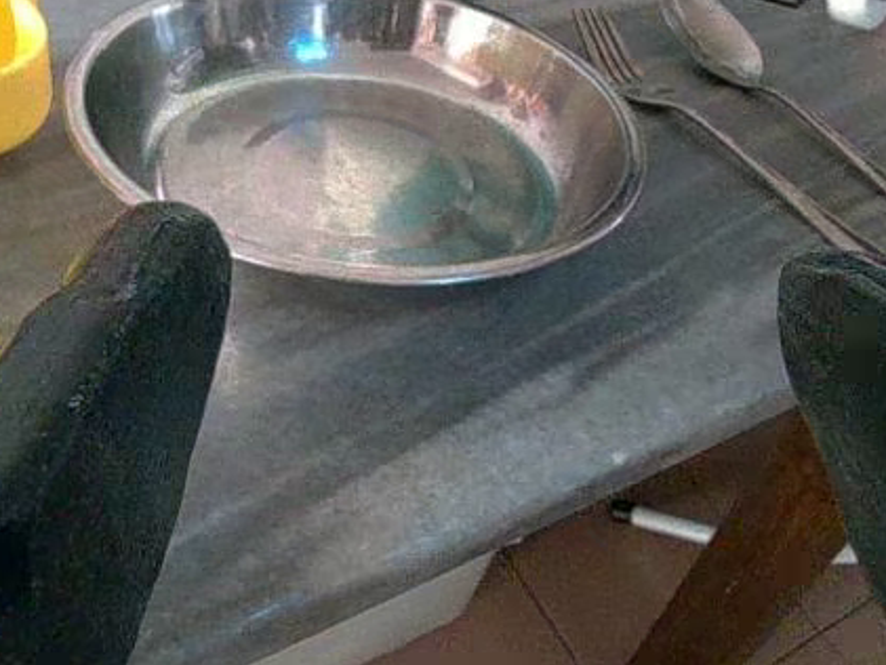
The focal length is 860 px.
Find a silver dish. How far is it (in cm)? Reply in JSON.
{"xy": [386, 135], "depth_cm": 27.5}
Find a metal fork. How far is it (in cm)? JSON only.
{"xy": [596, 30], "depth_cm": 37.4}
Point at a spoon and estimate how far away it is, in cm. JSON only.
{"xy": [699, 19], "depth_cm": 38.7}
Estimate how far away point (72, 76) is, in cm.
22.7
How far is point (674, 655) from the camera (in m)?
0.728
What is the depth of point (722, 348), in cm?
22.8
